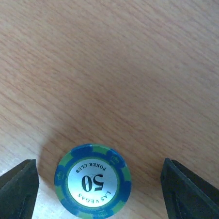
> What's the left-right and up-down distance between where the gripper is pointing and the single poker chip at 93,181?
3 mm to the left; 5 mm down
